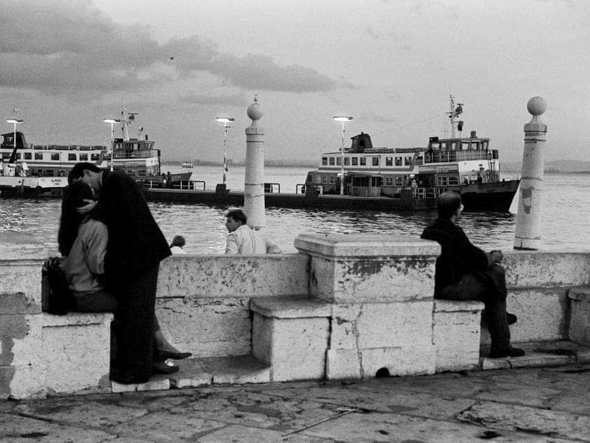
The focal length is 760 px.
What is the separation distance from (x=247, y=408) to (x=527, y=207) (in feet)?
32.3

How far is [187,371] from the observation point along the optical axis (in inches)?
201

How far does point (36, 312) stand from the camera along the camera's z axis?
455 centimetres

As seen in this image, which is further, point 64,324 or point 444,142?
point 444,142

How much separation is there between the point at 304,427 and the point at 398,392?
1043mm

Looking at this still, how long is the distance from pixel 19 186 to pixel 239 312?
6665cm

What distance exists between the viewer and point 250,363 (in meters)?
5.35

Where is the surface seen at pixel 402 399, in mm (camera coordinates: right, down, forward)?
(681, 1131, 4821)

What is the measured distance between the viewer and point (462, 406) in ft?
15.4

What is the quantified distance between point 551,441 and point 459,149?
187 ft

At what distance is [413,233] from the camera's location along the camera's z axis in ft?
150

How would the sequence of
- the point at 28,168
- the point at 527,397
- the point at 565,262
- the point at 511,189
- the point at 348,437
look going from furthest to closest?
the point at 28,168
the point at 511,189
the point at 565,262
the point at 527,397
the point at 348,437

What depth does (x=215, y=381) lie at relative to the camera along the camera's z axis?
4993 millimetres

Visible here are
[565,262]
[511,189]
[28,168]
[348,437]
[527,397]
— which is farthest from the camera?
[28,168]

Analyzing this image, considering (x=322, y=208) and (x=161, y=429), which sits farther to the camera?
(x=322, y=208)

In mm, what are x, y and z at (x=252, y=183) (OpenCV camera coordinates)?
(-775, -698, 13972)

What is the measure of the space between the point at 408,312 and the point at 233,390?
4.61 feet

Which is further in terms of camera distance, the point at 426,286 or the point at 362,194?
the point at 362,194

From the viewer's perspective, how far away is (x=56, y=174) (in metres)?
75.0

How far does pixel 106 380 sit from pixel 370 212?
55079 mm

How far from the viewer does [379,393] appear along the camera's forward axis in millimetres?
4957

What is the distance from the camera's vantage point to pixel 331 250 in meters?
5.26

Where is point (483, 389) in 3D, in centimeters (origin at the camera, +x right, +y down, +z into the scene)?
(127, 113, 511)
